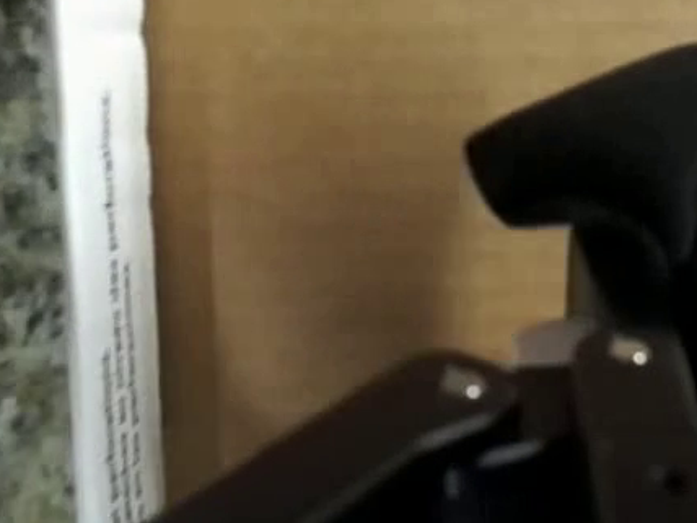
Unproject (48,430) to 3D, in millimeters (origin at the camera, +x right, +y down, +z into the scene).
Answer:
(-62, 35, 259)

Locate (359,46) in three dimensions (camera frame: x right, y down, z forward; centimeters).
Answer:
(0.2, -4.2, 23.3)

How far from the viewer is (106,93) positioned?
235 mm

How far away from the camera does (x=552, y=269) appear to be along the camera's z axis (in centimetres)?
23.8

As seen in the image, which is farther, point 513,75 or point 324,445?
point 513,75

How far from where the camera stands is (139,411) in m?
0.25

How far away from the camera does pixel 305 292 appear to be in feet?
0.80

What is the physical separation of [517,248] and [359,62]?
49 millimetres

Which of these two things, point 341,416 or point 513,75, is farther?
point 513,75

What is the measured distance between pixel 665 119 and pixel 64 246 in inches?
5.45

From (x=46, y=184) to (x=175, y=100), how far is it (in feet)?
0.11

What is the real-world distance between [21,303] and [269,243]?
2.11 inches

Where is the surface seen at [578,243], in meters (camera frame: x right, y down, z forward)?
(0.031, -0.002, 0.161)

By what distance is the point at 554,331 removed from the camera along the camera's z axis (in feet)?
0.49

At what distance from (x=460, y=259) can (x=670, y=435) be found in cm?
13.6

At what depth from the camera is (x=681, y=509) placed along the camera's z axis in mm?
95

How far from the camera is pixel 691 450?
103 millimetres

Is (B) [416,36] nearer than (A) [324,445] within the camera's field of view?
No

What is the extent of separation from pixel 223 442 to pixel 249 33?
0.08m

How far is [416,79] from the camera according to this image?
0.23 m

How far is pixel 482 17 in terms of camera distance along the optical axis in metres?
0.23
